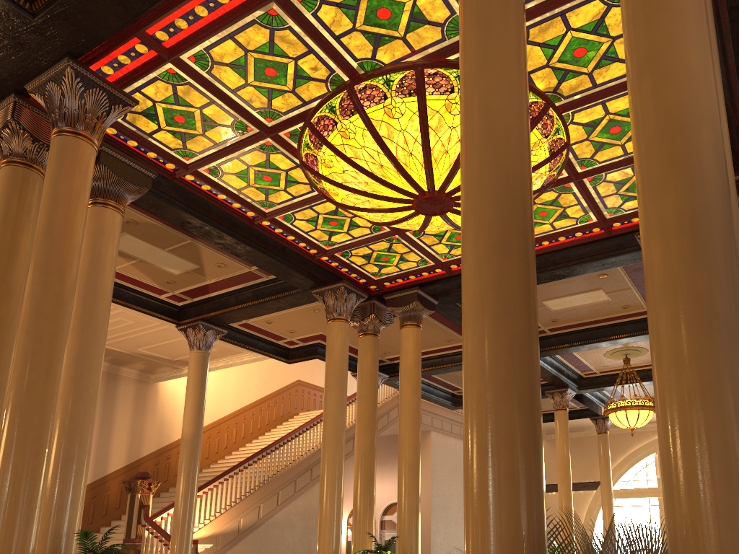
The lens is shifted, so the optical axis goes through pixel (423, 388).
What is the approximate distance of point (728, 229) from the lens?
2399 mm

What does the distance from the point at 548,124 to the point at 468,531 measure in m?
4.98

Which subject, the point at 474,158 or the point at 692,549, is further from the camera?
the point at 474,158

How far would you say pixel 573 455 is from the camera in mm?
24802

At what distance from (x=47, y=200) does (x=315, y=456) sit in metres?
11.0

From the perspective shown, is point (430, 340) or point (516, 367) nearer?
point (516, 367)

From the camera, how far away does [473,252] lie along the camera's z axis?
2.87 meters

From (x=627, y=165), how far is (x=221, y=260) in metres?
5.94

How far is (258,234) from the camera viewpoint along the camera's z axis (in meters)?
8.58

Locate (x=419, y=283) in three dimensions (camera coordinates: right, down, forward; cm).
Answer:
(-1, -173, 1029)

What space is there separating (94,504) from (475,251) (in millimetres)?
14417

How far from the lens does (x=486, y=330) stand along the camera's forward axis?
2.74m

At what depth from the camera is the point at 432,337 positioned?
1316cm

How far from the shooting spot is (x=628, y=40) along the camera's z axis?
108 inches

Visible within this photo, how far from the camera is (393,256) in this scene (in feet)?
31.0

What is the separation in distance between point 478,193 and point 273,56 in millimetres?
3730

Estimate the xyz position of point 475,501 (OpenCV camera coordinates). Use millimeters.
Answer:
(243, 468, 2597)

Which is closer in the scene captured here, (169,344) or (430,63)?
(430,63)

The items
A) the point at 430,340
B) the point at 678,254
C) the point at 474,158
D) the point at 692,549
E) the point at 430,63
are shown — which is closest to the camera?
the point at 692,549

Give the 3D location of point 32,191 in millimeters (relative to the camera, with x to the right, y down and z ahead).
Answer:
(-3583, -1815, 5771)

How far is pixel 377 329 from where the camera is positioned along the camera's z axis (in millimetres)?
10477

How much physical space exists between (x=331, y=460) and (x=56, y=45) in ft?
19.2

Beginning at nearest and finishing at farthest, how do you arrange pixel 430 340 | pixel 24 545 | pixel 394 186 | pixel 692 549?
pixel 692 549 < pixel 24 545 < pixel 394 186 < pixel 430 340
